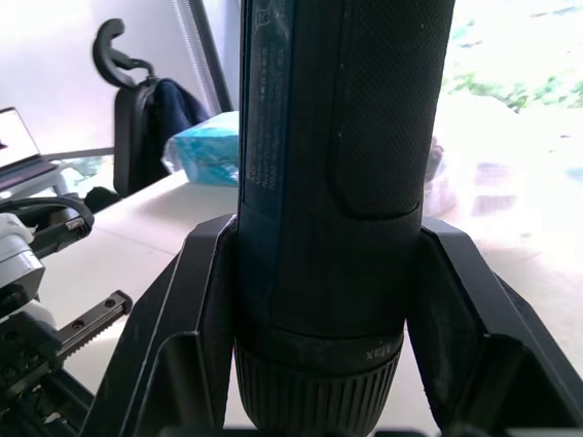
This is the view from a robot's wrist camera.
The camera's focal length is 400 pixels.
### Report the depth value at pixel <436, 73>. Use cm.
6.5 cm.

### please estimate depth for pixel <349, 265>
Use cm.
7.2 cm.

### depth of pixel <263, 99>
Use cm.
6.7 cm.

